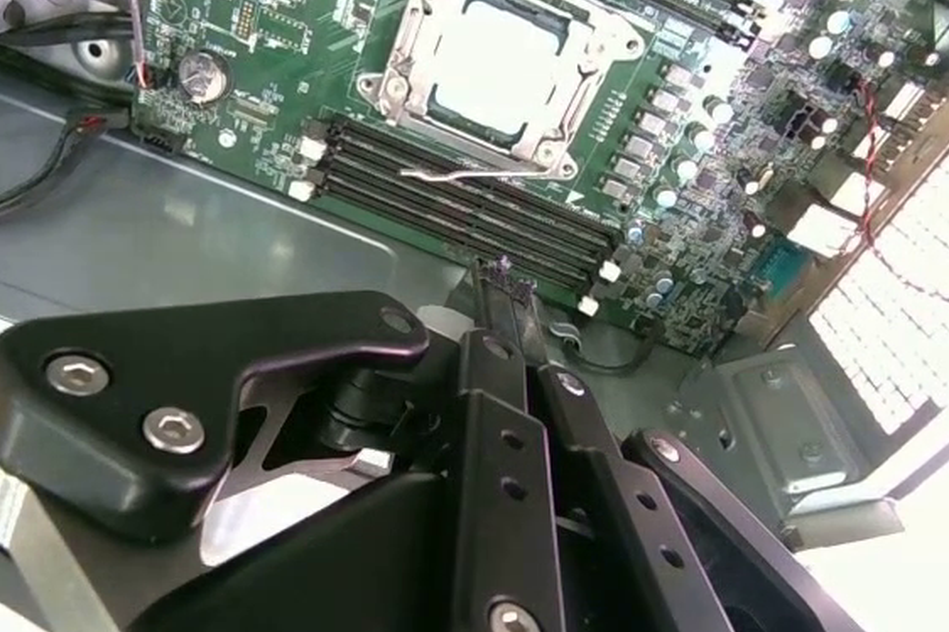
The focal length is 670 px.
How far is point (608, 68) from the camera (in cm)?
26.9
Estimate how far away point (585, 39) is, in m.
0.259
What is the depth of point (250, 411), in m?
0.099
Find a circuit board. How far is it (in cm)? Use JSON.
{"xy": [556, 108], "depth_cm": 27.4}
